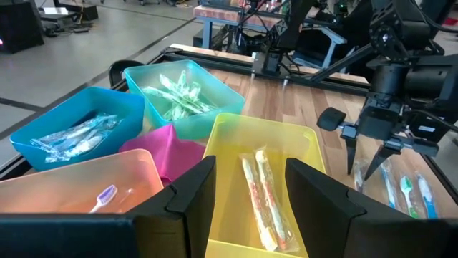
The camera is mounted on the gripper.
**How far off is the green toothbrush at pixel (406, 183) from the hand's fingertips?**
445 mm.

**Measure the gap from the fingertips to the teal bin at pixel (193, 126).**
341 mm.

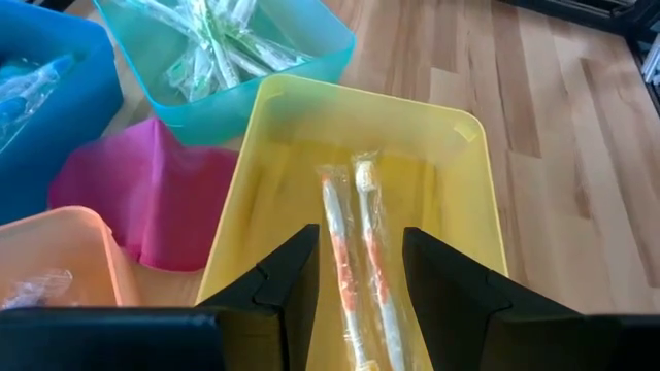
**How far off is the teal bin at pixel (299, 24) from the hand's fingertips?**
318 mm.

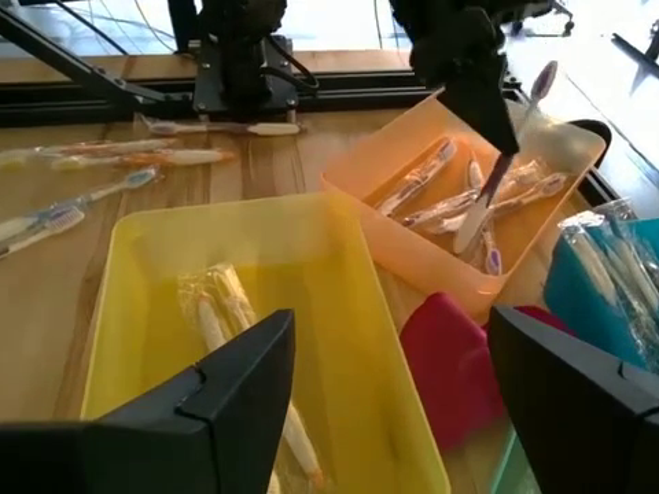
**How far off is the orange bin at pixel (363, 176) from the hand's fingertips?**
339 mm.

